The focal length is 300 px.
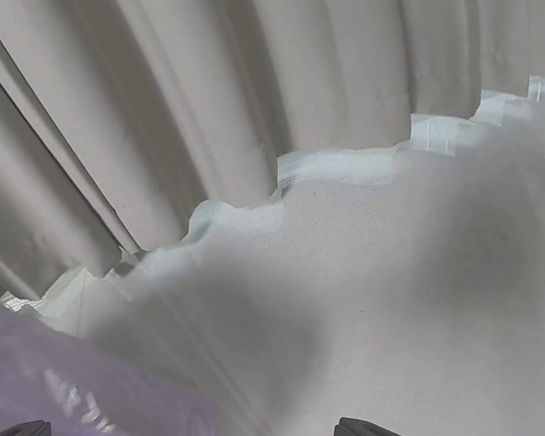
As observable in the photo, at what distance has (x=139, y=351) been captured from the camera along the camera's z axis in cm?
32.3

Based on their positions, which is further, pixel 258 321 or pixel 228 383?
pixel 258 321

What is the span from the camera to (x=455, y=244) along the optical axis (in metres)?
0.363

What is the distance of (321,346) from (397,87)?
37.9 cm

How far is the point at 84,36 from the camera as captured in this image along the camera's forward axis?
10.58 inches

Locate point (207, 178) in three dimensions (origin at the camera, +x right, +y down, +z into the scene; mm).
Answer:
(-95, -61, 455)

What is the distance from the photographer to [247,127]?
1.321ft

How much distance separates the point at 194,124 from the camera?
39.4cm

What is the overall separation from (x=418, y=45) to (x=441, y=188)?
0.221m

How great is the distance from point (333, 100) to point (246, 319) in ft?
1.127

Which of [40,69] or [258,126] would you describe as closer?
[40,69]

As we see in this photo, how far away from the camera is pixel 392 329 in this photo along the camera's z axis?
29.4 centimetres

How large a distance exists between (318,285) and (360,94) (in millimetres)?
285

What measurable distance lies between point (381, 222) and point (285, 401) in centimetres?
26.6

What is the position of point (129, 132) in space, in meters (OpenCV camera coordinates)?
(-0.163, -0.107, 0.334)

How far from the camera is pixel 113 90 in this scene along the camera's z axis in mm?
309

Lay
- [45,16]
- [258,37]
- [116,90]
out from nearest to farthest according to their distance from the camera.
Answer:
[45,16] < [116,90] < [258,37]

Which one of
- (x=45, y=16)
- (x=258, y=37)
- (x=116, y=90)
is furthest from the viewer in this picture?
(x=258, y=37)

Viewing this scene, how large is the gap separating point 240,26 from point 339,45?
13.5cm

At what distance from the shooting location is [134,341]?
33.7 centimetres

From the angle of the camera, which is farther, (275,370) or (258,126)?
(258,126)

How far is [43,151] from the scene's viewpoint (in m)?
0.303

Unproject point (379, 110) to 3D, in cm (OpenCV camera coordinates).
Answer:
(16.4, -16.3, 46.3)
